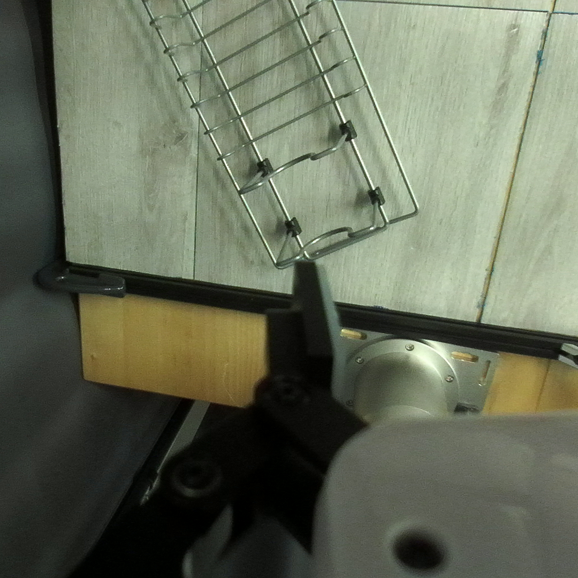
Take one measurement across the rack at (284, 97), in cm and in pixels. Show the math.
True span ≈ 16.6 cm
Edge pixels: (208, 139), (364, 71)
Span in the image = √((364 - 208)² + (139 - 71)²) = 170 px
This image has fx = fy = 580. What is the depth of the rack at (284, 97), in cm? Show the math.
Depth = focal length × true span / span in the image = 580 × 16.6 / 170 = 56.6 cm
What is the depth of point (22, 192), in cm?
60.5
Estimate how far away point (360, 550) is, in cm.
6.7
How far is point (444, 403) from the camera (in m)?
0.514
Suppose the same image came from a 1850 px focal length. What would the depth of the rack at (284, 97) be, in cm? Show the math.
Depth = focal length × true span / span in the image = 1850 × 16.6 / 170 = 180.6 cm
